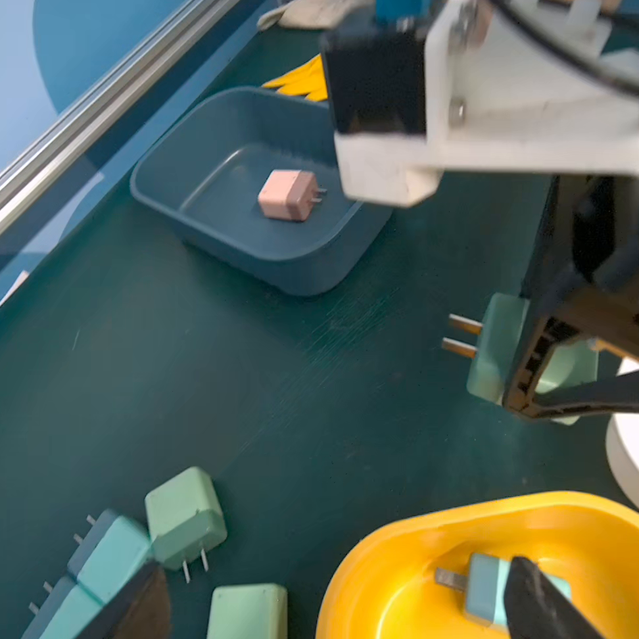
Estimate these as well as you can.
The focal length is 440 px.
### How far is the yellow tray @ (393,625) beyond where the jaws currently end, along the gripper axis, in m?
0.076 m

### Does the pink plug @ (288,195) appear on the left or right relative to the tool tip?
left

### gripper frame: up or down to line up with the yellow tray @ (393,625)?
down

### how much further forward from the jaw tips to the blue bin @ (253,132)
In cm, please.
43.9 cm

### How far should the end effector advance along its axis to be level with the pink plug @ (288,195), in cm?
32.9 cm

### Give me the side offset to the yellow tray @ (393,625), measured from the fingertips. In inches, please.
right 1.2 in

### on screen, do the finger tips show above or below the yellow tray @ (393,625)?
above

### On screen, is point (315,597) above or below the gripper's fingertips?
below

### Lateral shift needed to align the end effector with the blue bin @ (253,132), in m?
left 0.089 m

